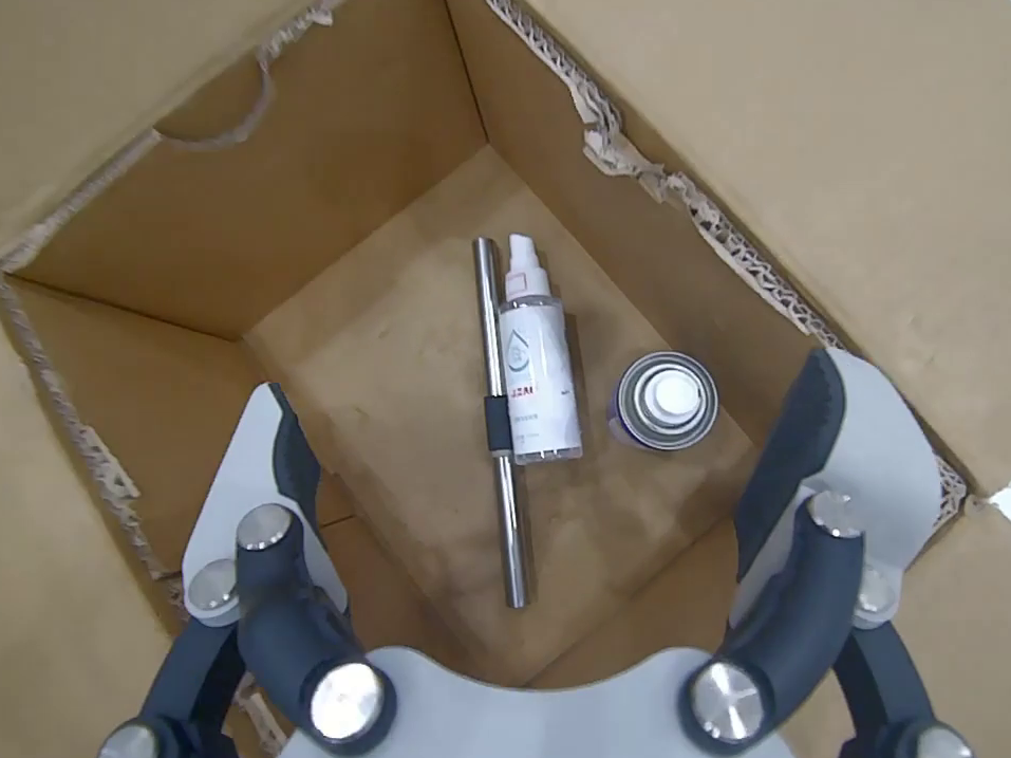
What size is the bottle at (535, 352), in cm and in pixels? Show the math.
Physical span ≈ 13.6 cm
Edge pixels: (520, 235), (549, 460)
Span in pixels = √((549 - 520)² + (460 - 235)²) = 227 px
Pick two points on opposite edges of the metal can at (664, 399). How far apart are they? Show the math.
Physical span ≈ 4.8 cm
Edge pixels: (655, 450), (673, 352)
Span in pixels = √((673 - 655)² + (450 - 352)²) = 100 px
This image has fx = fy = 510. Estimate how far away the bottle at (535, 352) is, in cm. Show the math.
Distance = focal length · physical span / span in pixels = 510 · 13.6 / 227 = 30.6 cm
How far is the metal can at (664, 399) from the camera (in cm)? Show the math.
Distance = focal length · physical span / span in pixels = 510 · 4.8 / 100 = 24.5 cm
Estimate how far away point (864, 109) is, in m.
0.185
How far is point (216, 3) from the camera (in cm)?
19.3
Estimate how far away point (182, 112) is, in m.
0.206
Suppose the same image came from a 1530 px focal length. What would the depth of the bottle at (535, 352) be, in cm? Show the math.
Distance = focal length · physical span / span in pixels = 1530 · 13.6 / 227 = 91.7 cm
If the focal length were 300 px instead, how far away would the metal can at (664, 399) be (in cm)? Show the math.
Distance = focal length · physical span / span in pixels = 300 · 4.8 / 100 = 14.4 cm
